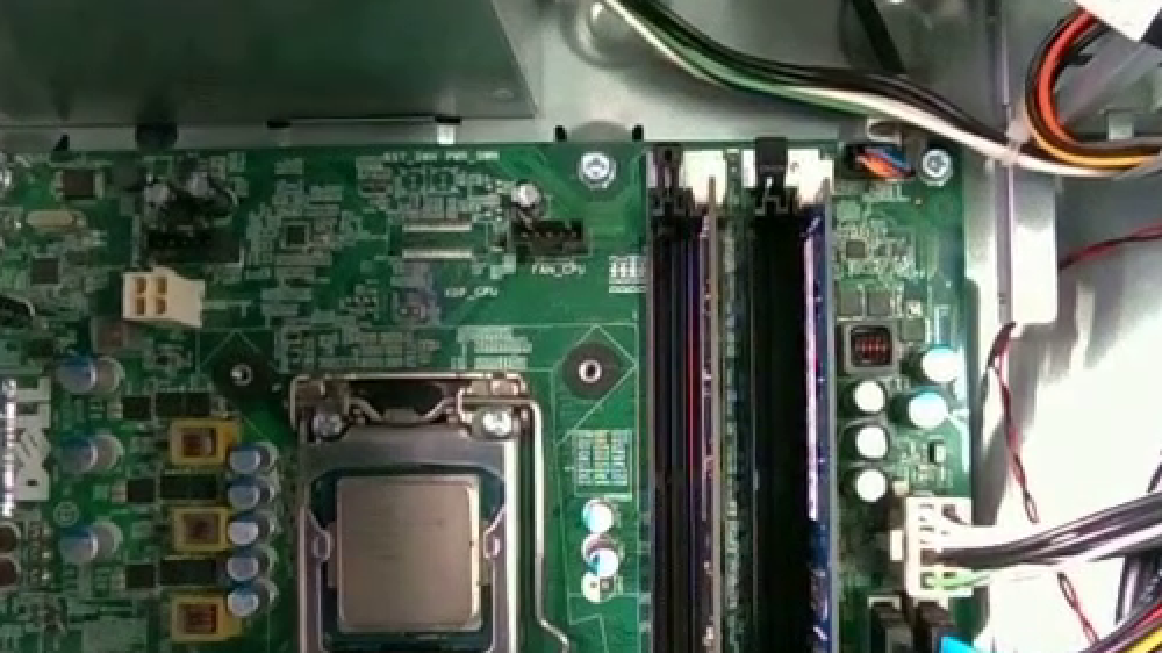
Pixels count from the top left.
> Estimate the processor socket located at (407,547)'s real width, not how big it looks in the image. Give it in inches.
1.2
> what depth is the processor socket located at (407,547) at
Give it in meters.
0.190
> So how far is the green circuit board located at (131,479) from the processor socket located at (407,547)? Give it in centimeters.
6.3
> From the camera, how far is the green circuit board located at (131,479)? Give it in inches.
7.7
